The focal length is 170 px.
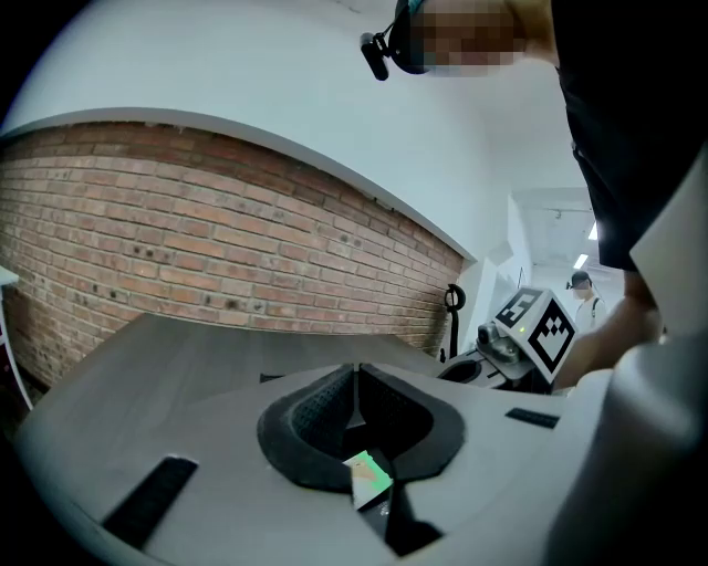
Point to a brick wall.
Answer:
(199,239)

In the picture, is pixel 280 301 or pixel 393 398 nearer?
pixel 393 398

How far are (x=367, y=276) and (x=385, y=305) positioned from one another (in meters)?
0.21

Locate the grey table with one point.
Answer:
(187, 352)

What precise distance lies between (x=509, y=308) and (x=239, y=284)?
706mm

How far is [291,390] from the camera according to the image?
0.07 meters

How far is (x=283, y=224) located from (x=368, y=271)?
0.44 meters

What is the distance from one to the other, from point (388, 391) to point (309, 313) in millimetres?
655

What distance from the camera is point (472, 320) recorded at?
118.2 cm

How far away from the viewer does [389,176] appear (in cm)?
62.4

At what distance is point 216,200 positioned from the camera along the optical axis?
1.449 ft

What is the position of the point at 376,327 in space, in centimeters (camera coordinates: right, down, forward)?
(11.9, 25.1, 90.3)

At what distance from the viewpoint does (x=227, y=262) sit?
499 millimetres

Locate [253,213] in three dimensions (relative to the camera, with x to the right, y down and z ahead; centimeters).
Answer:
(-36.0, -24.5, 51.8)

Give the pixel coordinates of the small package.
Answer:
(366, 480)

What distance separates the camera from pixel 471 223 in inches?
41.37

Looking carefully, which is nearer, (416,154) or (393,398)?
(393,398)

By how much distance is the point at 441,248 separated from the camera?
3.645ft

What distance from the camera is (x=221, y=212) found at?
46.0cm

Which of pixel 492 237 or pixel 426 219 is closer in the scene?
pixel 426 219
